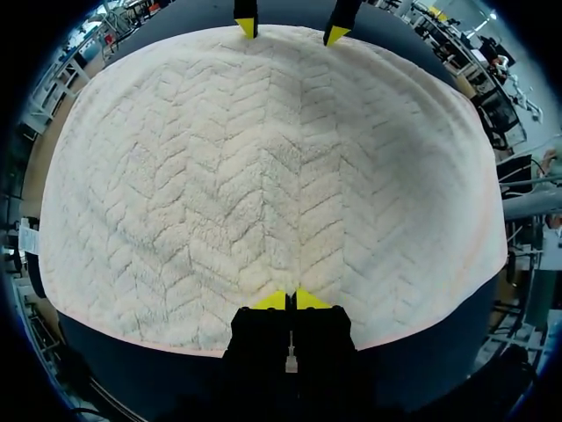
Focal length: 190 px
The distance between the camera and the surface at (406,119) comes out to 126 mm.
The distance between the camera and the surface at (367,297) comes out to 107 mm.
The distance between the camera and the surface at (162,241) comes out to 95 mm.
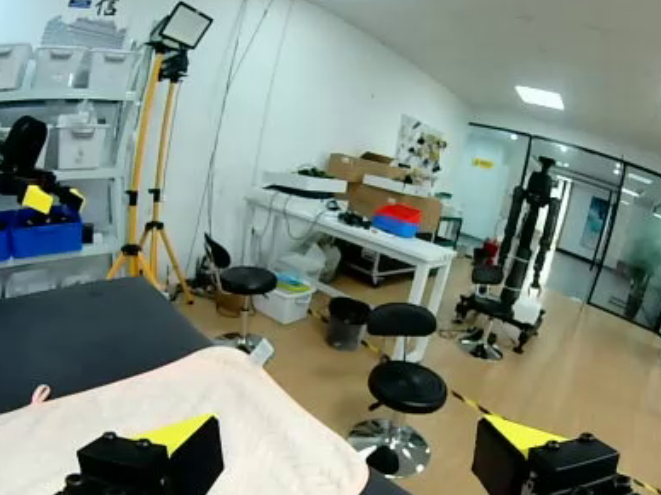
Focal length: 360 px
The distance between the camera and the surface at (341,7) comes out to 2412 mm.
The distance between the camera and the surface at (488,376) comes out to 1956 mm.
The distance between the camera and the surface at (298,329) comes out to 2191 mm.
